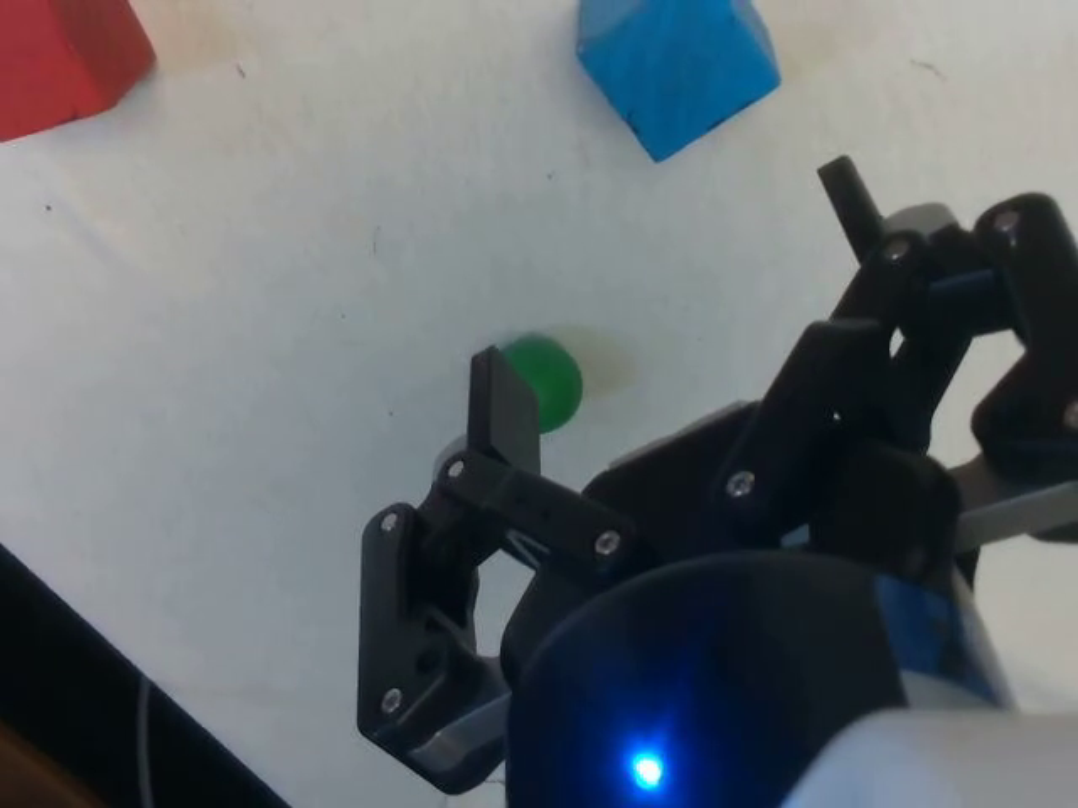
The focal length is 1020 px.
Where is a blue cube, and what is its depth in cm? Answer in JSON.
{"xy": [679, 66], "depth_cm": 33.1}
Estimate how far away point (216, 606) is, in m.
0.621
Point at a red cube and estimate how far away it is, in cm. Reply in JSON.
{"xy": [73, 54], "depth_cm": 34.1}
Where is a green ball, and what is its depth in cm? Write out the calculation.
Position in the image: (536, 357)
Endpoints: (529, 336), (570, 419)
Size in the image = √((570 − 529)² + (419 − 336)²) = 93 px
Actual size ≈ 4.2 cm
Depth = focal length × actual size / size in the image = 1020 × 4.2 / 93 = 46.1 cm
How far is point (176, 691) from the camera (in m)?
0.686
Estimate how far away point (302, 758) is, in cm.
73.7
